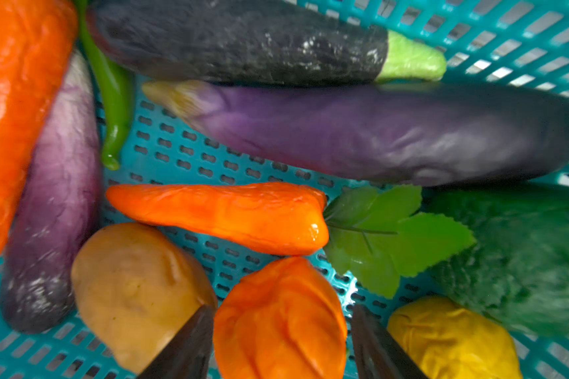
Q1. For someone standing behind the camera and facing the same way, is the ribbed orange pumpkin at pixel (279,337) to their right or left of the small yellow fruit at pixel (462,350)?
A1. Left

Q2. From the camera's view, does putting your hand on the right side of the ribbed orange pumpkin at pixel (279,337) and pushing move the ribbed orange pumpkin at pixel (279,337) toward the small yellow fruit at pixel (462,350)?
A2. No

